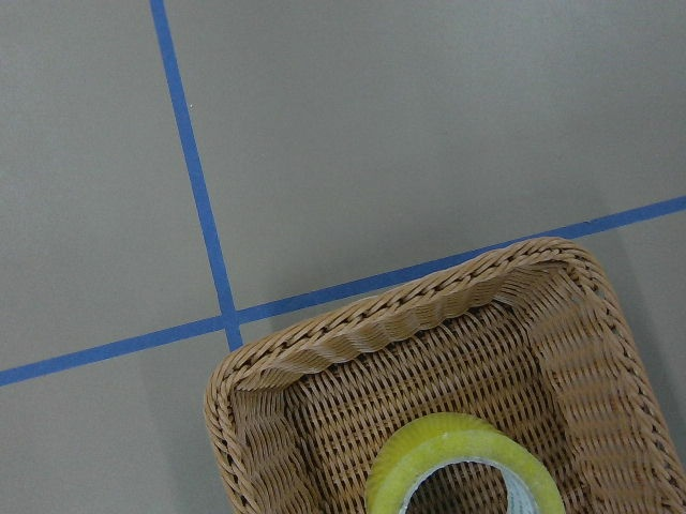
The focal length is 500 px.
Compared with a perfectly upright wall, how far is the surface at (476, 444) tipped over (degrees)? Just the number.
89
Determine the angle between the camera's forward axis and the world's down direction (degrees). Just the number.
7
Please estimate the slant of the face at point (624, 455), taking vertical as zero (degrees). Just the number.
29
